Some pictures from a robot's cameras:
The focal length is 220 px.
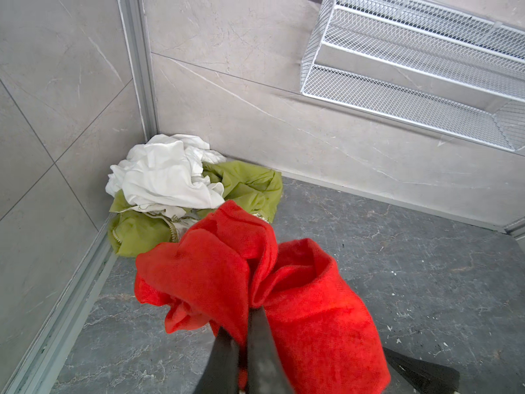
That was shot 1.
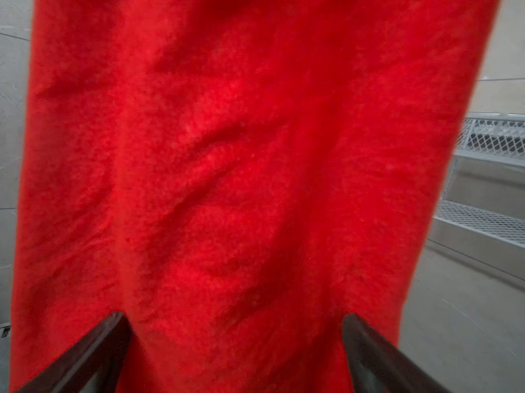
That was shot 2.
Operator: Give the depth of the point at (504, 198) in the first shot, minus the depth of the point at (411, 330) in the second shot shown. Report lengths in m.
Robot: 0.238 m
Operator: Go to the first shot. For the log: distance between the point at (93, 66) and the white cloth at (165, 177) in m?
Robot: 0.218 m
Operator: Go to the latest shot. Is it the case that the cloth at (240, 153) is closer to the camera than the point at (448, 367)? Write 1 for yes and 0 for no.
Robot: 1
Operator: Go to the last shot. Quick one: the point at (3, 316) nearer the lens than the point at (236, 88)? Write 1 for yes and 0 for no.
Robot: 0
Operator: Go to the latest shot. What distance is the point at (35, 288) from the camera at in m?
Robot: 0.076 m
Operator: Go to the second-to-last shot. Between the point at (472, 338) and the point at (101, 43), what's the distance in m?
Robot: 0.944 m
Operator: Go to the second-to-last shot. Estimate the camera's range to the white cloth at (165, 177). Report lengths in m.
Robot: 0.384 m
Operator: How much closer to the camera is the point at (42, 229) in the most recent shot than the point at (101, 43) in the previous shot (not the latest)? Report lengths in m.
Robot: 0.285 m
